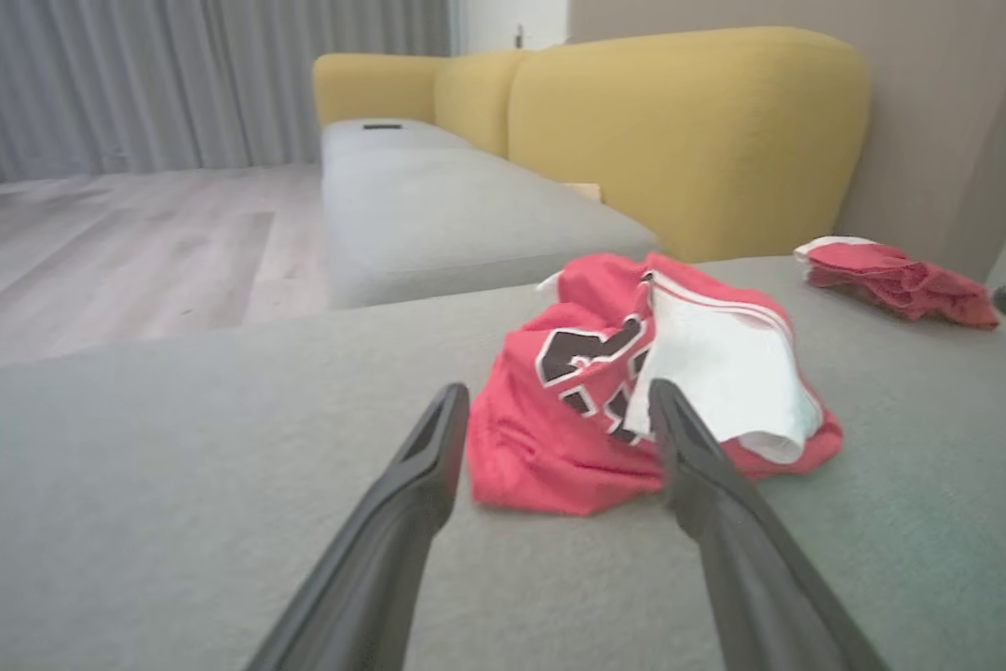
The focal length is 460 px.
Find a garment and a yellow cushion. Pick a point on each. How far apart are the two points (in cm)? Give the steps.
Garment: pixel (910, 285), depth ~ 41.8 cm
Yellow cushion: pixel (475, 77), depth ~ 181.8 cm
Offset across the image ~ 124.4 cm
Depth offset = 181.8 - 41.8 = 140.0 cm
Distance = sqrt(offset across the image**2 + depth offset**2) = sqrt(124.4**2 + 140.0**2) = 187.3 cm
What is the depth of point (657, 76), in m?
0.858
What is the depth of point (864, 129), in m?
0.776
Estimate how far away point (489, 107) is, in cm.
170.2
